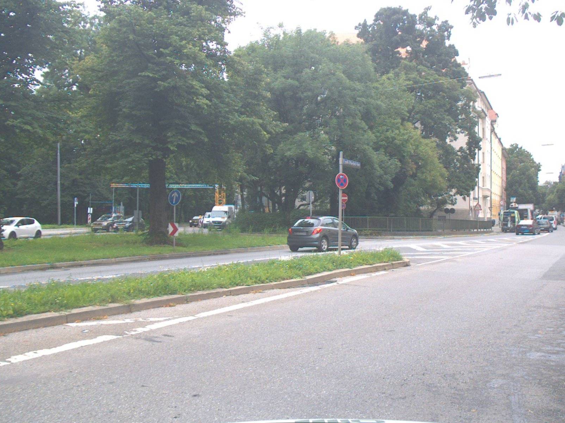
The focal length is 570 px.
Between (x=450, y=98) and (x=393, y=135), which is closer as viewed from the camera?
(x=393, y=135)

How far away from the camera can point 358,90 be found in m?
37.8

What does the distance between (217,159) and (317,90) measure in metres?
13.8

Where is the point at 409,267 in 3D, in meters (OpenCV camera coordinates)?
(3.76, 1.57, 16.75)

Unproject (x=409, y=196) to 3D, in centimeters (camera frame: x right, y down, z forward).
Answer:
(1183, -129, 5254)

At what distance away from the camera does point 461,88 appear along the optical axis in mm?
59722

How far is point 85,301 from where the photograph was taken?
8412mm

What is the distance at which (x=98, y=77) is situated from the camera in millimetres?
26468

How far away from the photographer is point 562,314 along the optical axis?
29.1 ft

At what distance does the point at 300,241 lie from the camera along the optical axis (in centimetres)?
2359

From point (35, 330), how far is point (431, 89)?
5167cm

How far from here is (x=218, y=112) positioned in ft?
76.3

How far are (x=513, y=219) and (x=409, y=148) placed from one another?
31253 millimetres

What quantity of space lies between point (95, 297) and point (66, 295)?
0.43m

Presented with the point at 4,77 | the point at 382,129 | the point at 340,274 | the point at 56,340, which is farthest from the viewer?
the point at 382,129

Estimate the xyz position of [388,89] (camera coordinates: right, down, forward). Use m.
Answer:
(9.19, -10.10, 49.03)

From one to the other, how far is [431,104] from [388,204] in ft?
35.9

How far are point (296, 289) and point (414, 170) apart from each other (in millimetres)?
40161

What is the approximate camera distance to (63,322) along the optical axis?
7.75 m

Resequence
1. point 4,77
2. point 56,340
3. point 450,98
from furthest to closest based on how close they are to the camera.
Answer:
point 450,98 → point 4,77 → point 56,340

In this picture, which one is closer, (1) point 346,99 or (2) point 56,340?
(2) point 56,340

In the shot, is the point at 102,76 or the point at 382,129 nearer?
the point at 102,76

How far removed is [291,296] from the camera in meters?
10.5
